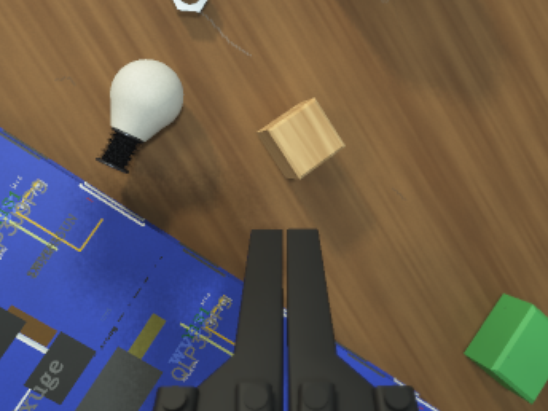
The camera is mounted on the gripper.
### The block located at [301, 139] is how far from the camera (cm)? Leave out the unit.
18.4

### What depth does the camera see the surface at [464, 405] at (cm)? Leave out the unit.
23.1

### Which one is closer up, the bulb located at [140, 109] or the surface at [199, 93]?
bulb located at [140, 109]

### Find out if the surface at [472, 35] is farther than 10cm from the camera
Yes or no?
yes

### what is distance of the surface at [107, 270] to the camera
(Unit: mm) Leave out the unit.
175

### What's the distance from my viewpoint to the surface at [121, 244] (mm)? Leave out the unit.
176

